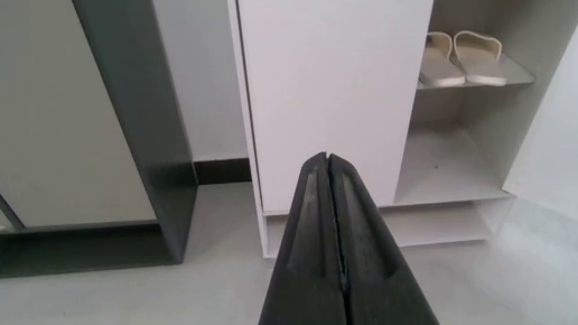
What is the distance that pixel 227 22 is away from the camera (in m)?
0.711

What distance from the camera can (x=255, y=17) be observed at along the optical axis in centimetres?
45.4

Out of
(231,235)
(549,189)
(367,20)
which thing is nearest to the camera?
(367,20)

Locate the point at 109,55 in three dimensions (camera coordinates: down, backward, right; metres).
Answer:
(-0.143, -0.499, -0.240)

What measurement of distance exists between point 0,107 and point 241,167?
1.624ft

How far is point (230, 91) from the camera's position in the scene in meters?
0.792

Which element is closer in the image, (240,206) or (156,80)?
(156,80)

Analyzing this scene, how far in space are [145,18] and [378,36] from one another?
414 mm

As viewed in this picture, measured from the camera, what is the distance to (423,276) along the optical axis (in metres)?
0.689

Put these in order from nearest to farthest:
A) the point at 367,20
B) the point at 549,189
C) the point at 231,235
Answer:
the point at 367,20 → the point at 549,189 → the point at 231,235

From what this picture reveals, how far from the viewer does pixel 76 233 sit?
0.762 metres

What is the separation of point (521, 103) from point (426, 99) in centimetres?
22.7

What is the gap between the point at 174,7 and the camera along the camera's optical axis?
69.4 centimetres

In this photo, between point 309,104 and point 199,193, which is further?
point 199,193

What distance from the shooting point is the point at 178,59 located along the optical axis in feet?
2.468

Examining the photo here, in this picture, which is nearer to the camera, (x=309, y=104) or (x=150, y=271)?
(x=309, y=104)

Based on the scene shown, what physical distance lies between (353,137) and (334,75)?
0.106 metres

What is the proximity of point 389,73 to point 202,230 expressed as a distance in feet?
1.721

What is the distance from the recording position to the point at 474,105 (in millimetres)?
782

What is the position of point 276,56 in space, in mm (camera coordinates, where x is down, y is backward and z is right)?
(-138, -483, -16)

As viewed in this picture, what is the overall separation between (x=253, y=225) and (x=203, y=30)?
16.29 inches

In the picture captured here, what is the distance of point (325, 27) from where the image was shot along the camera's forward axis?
462 millimetres

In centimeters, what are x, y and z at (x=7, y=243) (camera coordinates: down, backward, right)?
(16.7, -74.7, -57.8)
